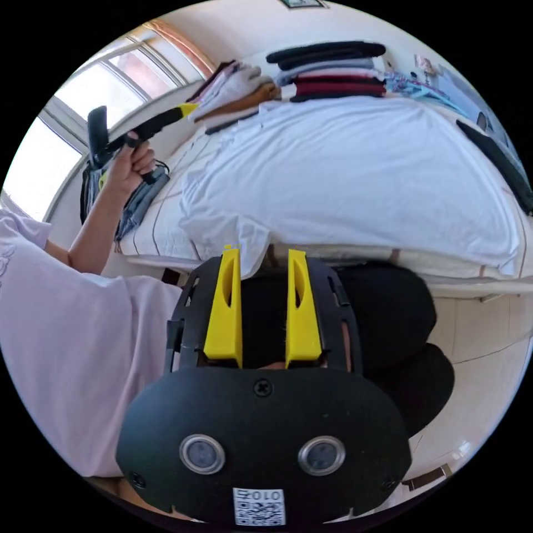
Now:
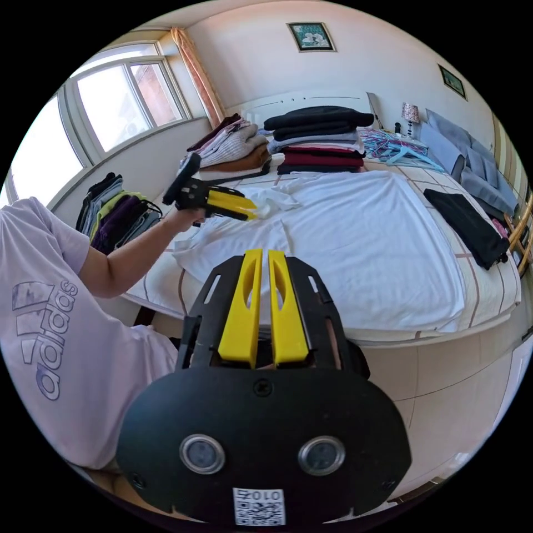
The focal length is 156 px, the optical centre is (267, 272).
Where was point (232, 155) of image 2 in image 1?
[236, 94]
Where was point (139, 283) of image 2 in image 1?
[147, 239]
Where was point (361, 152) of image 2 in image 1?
[381, 79]
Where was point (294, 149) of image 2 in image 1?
[305, 78]
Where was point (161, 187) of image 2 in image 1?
[167, 152]
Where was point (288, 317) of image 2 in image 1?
moved
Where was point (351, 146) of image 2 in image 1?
[368, 72]
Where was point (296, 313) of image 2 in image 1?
moved
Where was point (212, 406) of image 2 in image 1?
on the gripper
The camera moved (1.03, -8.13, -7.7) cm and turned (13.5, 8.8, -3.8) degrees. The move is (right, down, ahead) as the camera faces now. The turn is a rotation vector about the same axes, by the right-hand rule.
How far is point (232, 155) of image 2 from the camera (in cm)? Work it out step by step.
Match in image 1: (236, 94)
Lens distortion: too large to triangulate
Estimated depth ~ 54.6 cm
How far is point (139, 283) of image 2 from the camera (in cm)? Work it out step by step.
Match in image 1: (147, 239)
Lens distortion: too large to triangulate
Estimated depth ~ 44.3 cm
